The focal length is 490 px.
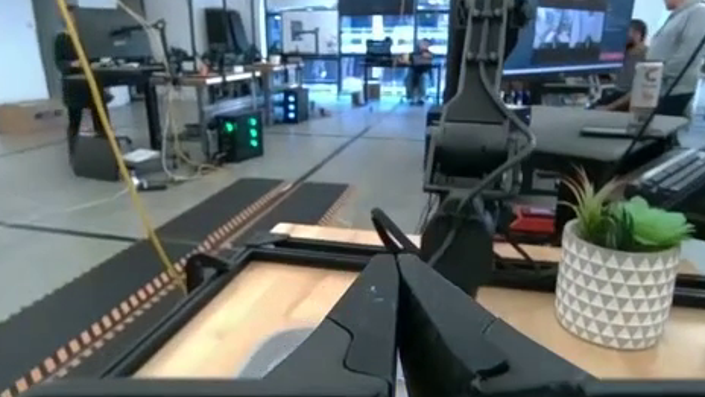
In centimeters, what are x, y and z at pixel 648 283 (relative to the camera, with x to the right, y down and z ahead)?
(34.0, 9.8, 56.2)

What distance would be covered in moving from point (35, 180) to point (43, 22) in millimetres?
2409

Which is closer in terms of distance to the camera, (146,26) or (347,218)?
(347,218)

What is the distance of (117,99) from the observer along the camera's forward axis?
15.805 ft

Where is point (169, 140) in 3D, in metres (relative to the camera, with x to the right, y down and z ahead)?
(-1.687, -0.531, 4.518)

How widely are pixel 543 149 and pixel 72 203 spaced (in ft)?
11.292

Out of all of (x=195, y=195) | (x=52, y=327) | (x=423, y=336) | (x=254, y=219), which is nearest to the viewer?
(x=423, y=336)

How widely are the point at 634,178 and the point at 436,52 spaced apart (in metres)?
5.060

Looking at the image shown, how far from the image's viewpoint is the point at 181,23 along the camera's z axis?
5.190 metres

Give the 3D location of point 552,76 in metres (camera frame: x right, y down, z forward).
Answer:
(0.497, -0.302, 1.221)

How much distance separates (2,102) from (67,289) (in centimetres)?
402.9

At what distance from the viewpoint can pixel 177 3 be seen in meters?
5.150

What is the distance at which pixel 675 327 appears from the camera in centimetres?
63.5

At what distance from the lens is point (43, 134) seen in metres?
5.413

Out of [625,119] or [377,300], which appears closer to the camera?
[377,300]

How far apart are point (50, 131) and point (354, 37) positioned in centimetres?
361.6

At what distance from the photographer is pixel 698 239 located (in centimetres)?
88.3

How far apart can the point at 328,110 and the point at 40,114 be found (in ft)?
10.602

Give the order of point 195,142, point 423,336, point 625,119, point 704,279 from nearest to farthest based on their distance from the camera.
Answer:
point 423,336 < point 704,279 < point 625,119 < point 195,142

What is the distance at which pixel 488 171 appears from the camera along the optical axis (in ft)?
1.491

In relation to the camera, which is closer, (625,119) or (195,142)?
(625,119)

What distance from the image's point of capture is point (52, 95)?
5.538 metres

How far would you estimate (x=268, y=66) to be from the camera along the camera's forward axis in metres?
5.418
